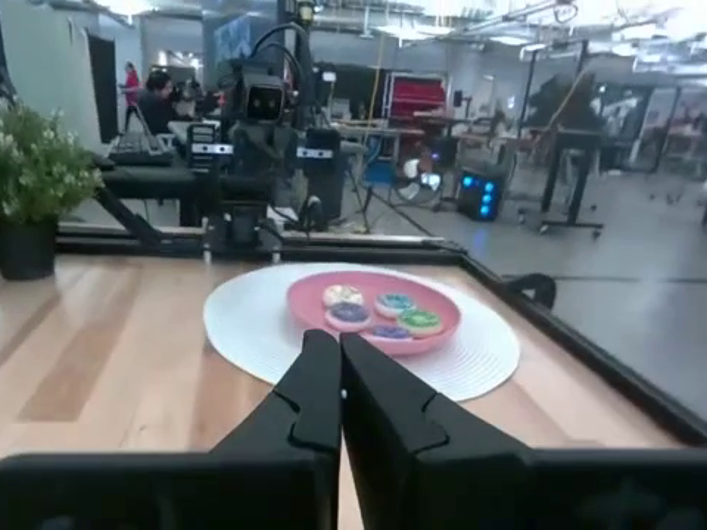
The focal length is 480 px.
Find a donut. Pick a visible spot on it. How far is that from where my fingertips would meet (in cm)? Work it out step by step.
Where the fingertips would meet: at (337, 349), depth ~ 10.9 cm
Donut: at (346, 315), depth ~ 54.2 cm
Ahead = object depth - fingertip depth = 54.2 - 10.9 = 43.3 cm
Right of the fingertips ~ 5.2 cm
Down from the fingertips ~ 3.6 cm
Total distance = sqrt(ahead**2 + right**2 + down**2) = sqrt(43.3**2 + 5.2**2 + 3.6**2) = 43.8 cm
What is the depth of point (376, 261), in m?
0.790
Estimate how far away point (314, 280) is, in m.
0.601
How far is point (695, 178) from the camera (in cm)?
308.1
